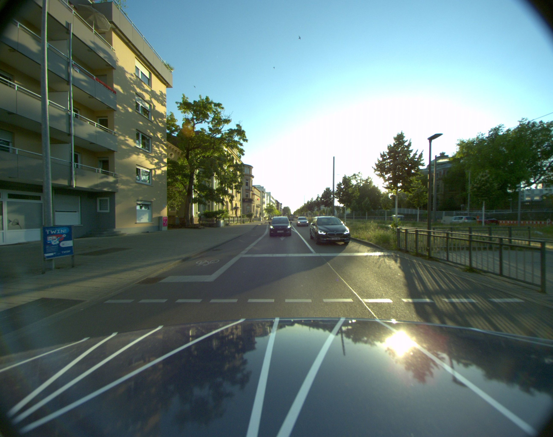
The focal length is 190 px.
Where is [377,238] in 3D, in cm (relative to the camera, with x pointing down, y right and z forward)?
(94, 516, 1002)

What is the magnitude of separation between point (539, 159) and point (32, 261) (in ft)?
292

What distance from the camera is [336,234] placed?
416 inches

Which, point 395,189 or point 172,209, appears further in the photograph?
point 172,209

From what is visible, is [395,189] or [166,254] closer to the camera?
[166,254]

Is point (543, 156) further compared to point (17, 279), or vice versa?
point (543, 156)

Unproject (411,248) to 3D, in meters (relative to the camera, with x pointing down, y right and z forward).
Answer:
(1.19, 5.76, 8.34)

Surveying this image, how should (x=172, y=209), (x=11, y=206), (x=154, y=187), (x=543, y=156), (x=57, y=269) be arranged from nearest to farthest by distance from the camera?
(x=57, y=269), (x=11, y=206), (x=154, y=187), (x=172, y=209), (x=543, y=156)

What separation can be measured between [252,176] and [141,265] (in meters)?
53.4

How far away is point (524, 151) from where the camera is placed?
41.8 metres

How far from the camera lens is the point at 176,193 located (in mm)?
26347

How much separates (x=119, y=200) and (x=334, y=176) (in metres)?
24.0

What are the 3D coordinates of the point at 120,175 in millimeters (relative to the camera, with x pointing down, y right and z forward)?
(-3156, -11055, 13700)

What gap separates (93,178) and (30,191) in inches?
103

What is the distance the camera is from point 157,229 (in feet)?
57.4

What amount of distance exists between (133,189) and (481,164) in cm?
6442

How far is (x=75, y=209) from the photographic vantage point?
12169 millimetres

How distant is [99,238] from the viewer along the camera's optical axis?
12.4m

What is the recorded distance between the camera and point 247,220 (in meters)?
43.6

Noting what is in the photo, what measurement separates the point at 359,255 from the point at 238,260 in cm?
494

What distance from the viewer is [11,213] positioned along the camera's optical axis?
9496mm

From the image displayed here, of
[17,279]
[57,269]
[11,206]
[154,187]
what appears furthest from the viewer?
[154,187]

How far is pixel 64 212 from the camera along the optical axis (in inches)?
456
